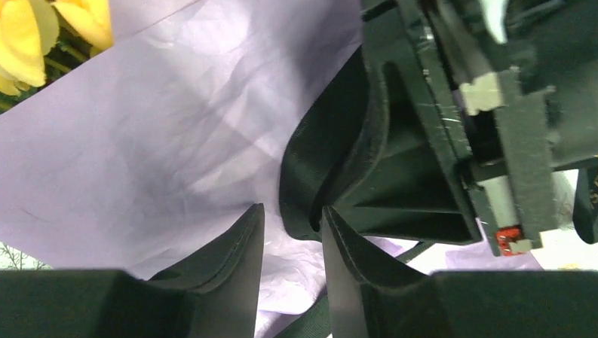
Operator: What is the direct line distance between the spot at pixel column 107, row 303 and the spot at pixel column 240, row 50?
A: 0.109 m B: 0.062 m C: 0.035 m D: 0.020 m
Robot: A
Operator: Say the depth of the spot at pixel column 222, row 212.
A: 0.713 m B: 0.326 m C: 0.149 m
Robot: C
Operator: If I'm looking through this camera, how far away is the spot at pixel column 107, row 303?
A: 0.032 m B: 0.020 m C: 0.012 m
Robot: A
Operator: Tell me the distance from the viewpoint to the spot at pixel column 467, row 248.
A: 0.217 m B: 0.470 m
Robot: A
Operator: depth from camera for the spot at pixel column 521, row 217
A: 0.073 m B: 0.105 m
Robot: B
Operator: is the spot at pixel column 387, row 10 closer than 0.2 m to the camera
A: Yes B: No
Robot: A
